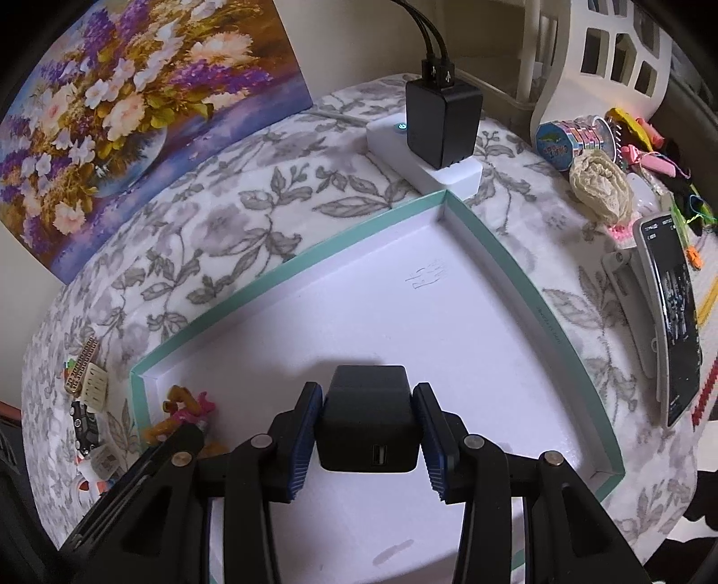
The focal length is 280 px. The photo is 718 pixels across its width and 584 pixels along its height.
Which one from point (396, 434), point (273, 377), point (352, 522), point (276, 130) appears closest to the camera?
point (396, 434)

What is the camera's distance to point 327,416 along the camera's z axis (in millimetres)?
98

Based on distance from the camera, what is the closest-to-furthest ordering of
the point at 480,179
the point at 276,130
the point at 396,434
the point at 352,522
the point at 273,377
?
the point at 396,434, the point at 352,522, the point at 273,377, the point at 480,179, the point at 276,130

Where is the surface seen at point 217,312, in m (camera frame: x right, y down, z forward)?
(-0.102, -0.003, 0.173)

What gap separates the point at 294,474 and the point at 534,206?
0.250 metres

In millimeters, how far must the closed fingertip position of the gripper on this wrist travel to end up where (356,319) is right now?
61

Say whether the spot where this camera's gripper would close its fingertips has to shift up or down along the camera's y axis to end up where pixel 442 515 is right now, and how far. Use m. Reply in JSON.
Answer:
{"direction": "down", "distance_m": 0.081}

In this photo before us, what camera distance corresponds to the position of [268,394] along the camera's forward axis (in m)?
0.170

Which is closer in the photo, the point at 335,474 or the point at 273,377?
the point at 335,474

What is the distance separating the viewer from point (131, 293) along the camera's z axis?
0.774 ft

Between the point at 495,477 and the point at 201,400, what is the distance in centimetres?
18.0

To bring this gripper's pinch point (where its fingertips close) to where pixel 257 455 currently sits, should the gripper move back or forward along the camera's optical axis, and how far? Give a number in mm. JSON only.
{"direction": "back", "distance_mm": 61}

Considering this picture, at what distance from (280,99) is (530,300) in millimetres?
376

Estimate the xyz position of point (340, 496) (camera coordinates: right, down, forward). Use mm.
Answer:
(-14, 108, 140)

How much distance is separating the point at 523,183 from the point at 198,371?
323 mm

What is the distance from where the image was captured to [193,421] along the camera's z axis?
14.7 cm

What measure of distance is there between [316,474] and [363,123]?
0.335 meters

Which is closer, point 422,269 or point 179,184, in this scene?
point 422,269

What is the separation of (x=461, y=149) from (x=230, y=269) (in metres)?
0.210

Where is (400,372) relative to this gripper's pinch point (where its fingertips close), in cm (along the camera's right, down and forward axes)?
(1.8, -0.8, 1.0)

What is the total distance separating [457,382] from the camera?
15.4cm

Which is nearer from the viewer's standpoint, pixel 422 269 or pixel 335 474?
pixel 335 474

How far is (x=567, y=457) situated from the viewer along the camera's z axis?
0.123 metres

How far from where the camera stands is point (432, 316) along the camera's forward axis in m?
0.171

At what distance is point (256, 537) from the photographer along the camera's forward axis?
41 mm

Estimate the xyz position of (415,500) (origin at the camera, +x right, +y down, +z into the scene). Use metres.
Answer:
(0.030, 0.107, 0.133)

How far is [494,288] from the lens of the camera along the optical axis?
0.558 feet
